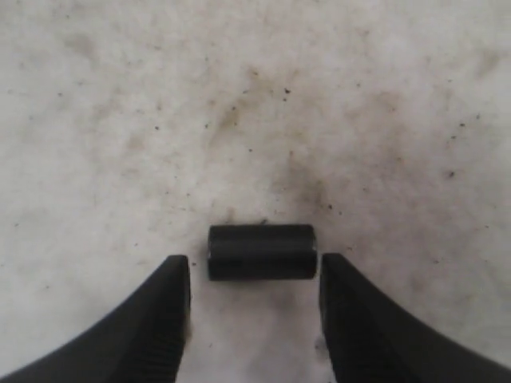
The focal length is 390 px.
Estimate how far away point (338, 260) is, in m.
0.111
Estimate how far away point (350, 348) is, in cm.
9.2
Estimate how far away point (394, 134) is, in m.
0.131
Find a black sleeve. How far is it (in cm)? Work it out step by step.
Location: (261, 252)
Endpoints: (208, 252), (316, 252)
Size in the image = 316 − 208 = 108 px
Physical size ≈ 3.4 cm
Depth = focal length × physical size ÷ size in the image = 390 × 3.4 ÷ 108 = 12.3 cm
